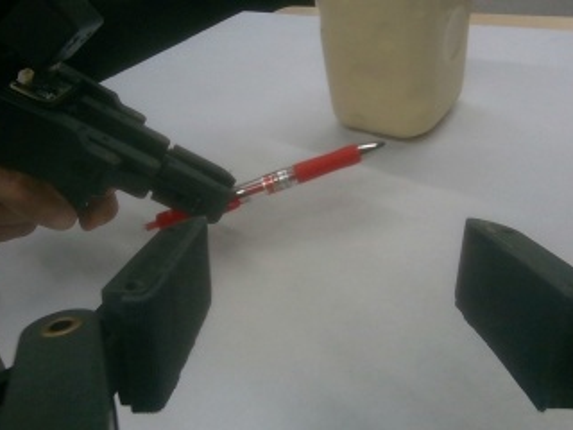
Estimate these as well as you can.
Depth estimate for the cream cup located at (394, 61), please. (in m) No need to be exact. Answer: Somewhere near 0.24 m.
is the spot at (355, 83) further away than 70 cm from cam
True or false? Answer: false
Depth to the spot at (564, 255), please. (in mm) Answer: Roughly 189 mm from the viewpoint.
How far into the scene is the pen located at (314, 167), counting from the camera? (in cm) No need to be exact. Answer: 23 cm.
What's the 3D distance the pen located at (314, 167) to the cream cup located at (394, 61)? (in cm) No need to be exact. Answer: About 9 cm.
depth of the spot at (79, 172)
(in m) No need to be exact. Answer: Around 0.18 m.
